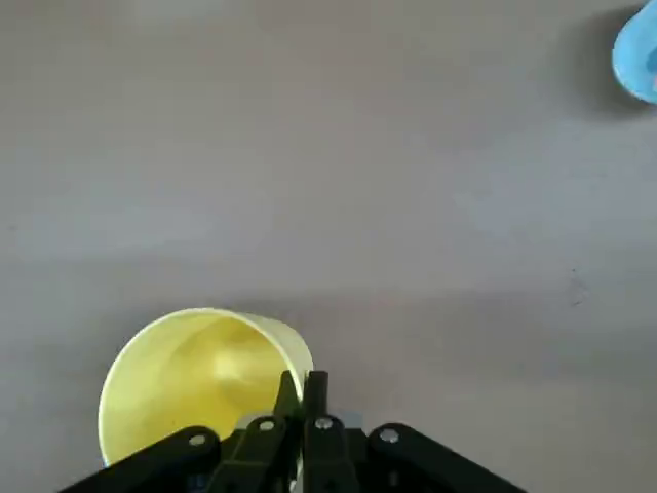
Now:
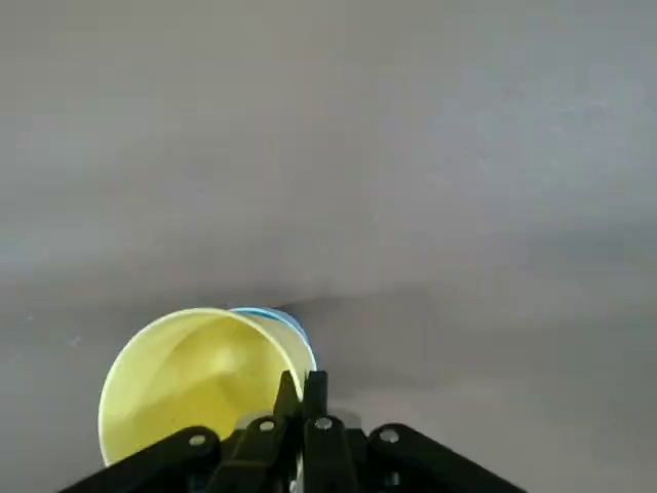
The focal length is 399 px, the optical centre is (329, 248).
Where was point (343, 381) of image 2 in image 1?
hidden
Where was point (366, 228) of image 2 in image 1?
hidden
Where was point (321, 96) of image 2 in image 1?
[259, 258]
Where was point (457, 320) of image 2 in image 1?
hidden
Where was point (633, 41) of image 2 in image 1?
[487, 237]
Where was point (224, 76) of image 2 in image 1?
[190, 238]
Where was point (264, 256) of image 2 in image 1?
hidden
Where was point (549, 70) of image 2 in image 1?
[426, 252]
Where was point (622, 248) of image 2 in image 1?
[480, 394]
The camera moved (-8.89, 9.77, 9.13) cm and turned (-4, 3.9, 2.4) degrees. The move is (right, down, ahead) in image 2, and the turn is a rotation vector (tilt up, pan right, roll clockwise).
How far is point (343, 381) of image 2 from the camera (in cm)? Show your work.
Same point in image 1: hidden, so can't triangulate
Estimated depth ≈ 29.9 cm
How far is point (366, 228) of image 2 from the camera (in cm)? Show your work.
Same point in image 1: hidden, so can't triangulate
Estimated depth ≈ 29.0 cm
